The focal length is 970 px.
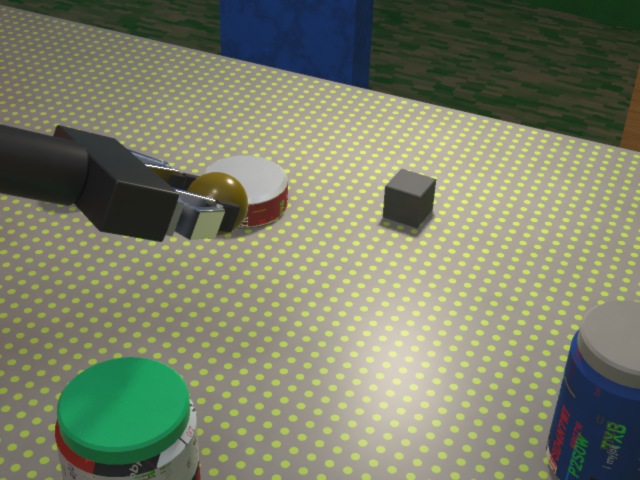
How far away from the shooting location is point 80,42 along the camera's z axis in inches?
49.30

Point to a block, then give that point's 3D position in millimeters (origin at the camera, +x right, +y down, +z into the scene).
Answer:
(409, 198), at (85, -39, 923)

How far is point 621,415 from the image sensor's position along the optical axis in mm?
622

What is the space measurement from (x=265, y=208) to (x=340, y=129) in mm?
208

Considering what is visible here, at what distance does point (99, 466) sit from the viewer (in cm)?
57.5

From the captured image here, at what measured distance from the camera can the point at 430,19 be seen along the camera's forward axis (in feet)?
11.610

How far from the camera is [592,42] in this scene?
3417 mm

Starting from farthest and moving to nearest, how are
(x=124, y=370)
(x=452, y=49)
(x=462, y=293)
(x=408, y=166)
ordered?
1. (x=452, y=49)
2. (x=408, y=166)
3. (x=462, y=293)
4. (x=124, y=370)

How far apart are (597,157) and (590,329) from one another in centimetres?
46.3

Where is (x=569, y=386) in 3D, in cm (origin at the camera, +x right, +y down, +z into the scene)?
(16.7, 9.8, 65.0)

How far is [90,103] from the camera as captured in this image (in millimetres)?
1122

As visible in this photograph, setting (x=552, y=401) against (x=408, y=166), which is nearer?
(x=552, y=401)

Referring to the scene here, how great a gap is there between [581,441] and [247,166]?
1.449ft

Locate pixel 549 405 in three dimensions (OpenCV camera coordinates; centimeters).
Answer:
(17.7, 12.8, 75.2)

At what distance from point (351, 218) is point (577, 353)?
1.153 ft

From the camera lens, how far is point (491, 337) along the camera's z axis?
32.05 inches

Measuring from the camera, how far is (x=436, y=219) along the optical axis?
0.952 meters

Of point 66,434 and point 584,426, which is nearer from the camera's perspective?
point 66,434
